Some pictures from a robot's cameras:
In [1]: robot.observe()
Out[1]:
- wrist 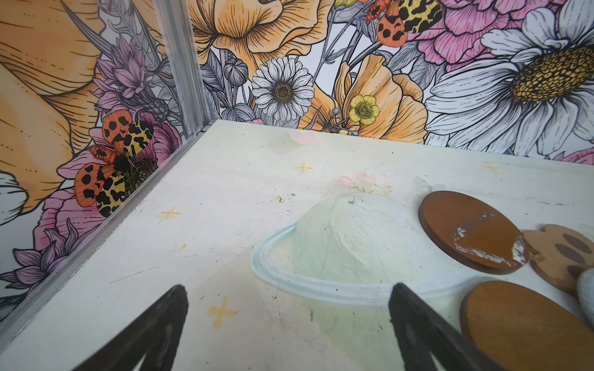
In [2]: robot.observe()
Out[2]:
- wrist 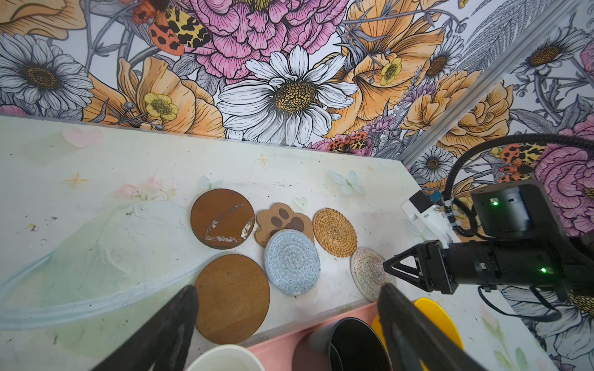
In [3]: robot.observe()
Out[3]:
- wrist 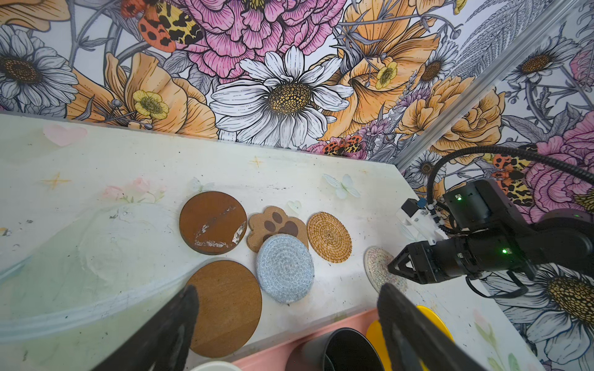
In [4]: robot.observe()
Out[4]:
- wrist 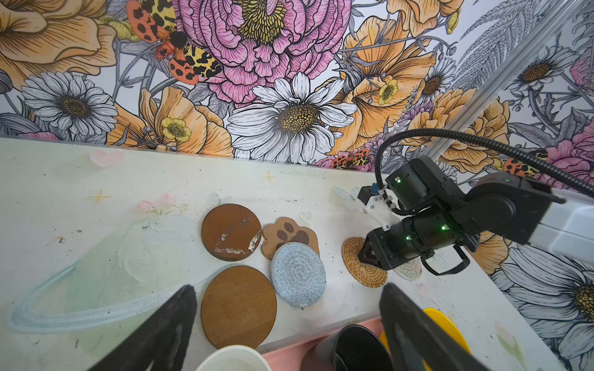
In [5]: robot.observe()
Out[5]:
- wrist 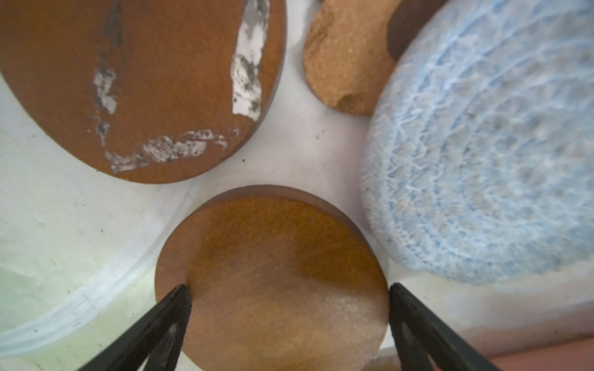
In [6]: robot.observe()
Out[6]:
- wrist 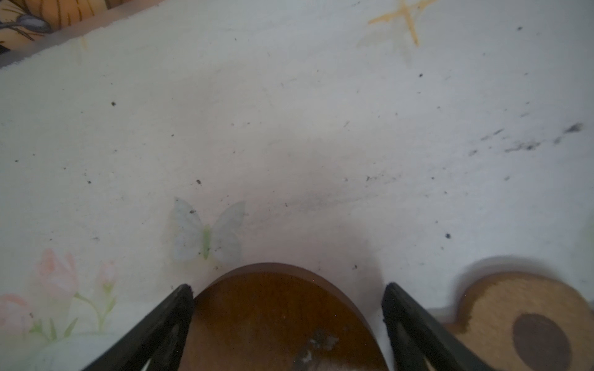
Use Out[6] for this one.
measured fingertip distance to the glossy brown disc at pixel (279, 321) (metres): 0.009
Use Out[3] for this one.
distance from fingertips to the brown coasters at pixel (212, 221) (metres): 0.287
